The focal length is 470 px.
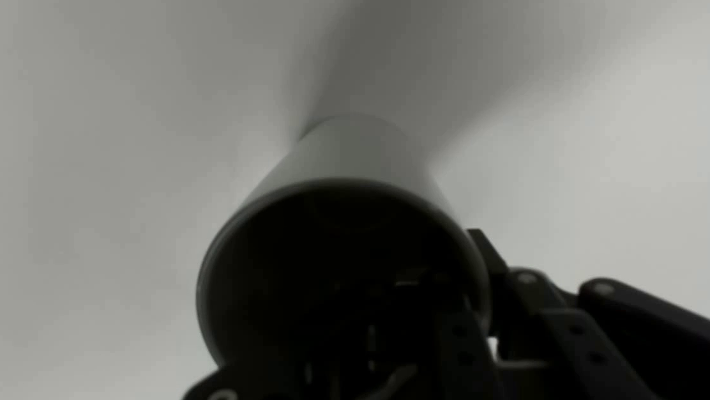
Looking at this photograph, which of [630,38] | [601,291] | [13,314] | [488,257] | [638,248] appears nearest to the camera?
[601,291]

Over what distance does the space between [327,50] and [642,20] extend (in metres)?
0.152

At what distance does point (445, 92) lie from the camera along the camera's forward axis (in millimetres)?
235

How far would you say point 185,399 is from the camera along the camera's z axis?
86 millimetres

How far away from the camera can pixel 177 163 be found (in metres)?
0.253

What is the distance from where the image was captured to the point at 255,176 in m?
0.254

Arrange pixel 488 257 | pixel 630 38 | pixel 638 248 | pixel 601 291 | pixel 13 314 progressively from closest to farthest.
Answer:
pixel 601 291
pixel 488 257
pixel 630 38
pixel 638 248
pixel 13 314

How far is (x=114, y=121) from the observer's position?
0.804ft

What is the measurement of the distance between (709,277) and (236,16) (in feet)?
0.992

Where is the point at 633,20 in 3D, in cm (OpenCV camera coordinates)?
(13.4, -8.6, 22.0)

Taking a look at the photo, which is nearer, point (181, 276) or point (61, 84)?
point (61, 84)

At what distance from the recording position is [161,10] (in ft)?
0.737

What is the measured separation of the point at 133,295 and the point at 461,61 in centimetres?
22.9

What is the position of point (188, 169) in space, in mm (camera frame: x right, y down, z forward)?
(-88, -16, 254)

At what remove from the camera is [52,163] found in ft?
0.834

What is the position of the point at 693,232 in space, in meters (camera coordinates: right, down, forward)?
(0.194, 0.019, 0.261)

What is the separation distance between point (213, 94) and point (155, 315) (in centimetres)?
14.3

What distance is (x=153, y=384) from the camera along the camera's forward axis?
0.310 m

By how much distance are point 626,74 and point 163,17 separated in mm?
227

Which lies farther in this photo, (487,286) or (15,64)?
(15,64)

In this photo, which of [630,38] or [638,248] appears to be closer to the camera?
[630,38]

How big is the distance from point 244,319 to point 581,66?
0.646 ft

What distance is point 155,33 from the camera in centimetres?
22.8
